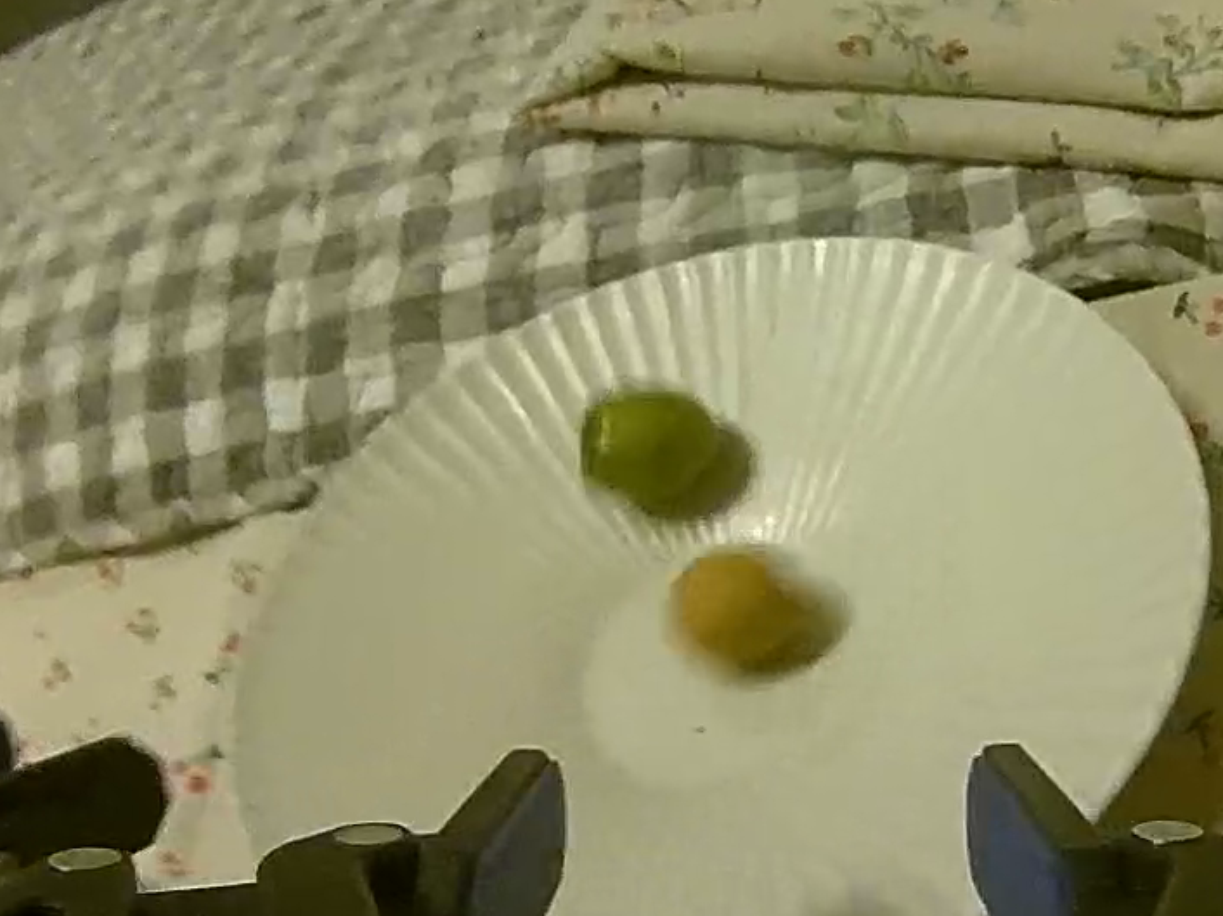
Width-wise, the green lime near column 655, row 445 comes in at 34 mm.
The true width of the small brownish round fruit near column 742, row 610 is 33 mm.
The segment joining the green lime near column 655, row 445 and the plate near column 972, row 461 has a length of 76 mm.
